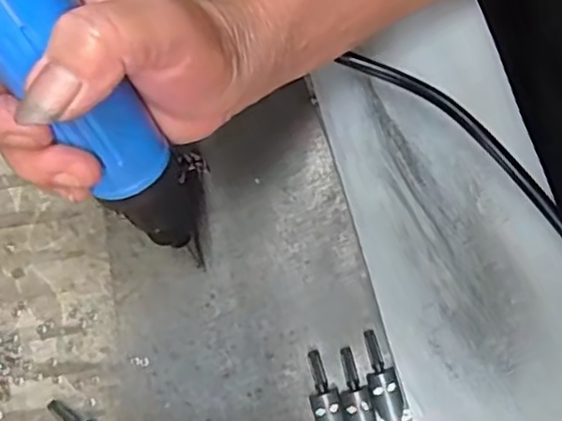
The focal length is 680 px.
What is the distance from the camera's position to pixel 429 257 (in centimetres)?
31.4

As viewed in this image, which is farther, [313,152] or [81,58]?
[313,152]

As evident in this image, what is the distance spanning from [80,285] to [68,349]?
1.19 inches

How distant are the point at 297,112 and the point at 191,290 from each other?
0.102 metres

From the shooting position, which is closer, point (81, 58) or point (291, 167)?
point (81, 58)

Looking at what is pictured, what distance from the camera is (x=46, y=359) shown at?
0.335 meters

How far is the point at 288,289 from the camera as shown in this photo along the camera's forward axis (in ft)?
1.072

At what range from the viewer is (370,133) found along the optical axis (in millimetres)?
329

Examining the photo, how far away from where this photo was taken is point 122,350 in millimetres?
331

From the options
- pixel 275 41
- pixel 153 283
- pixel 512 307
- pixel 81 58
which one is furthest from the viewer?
pixel 153 283

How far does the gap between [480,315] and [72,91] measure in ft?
0.665

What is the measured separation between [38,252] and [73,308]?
0.111 feet

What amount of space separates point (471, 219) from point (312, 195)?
78mm

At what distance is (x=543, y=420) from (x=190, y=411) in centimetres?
15.8

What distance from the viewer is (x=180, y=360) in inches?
12.87

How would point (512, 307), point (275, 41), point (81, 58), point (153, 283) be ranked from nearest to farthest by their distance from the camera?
point (81, 58) → point (275, 41) → point (512, 307) → point (153, 283)

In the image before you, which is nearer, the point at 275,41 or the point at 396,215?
the point at 275,41

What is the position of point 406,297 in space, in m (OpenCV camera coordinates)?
(0.059, 0.040, 0.312)

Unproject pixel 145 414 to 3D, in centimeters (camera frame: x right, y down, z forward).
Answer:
(-6.2, 9.4, 32.4)

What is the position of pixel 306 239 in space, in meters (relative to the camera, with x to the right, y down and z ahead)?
(0.013, 0.014, 0.331)

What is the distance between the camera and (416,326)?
0.309 metres

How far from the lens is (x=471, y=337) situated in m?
0.304

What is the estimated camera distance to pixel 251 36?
9.89 inches
